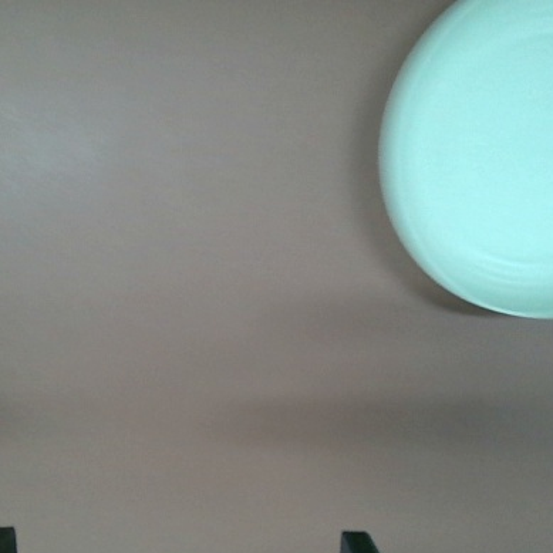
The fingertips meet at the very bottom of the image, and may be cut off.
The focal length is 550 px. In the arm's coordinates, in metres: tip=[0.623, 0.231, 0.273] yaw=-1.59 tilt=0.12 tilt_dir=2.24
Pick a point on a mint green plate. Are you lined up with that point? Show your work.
Mint green plate: at (526, 128)
Spot straight below the gripper: (234, 353)
Error right in the picture: about 0.203 m
Error up in the picture: about 0.162 m
Picture right, in the arm's axes = (cos(yaw), sin(yaw)) = (cos(-1.59), sin(-1.59)) = (-0.019, -1.000)
Picture up, in the arm's axes = (-sin(yaw), cos(yaw)) = (1.000, -0.019)
Move = error right * picture right + error up * picture up = 0.203 * (-0.019, -1.000) + 0.162 * (1.000, -0.019) = (0.158, -0.206) m
New position = tip + move = (0.623, 0.231) + (0.158, -0.206) = (0.781, 0.025) m
Distance to move = sqrt(0.158^2 + (-0.206)^2) = 0.260 m
Lined up (within 0.02 m)? 0.260 >= 0.02, so no
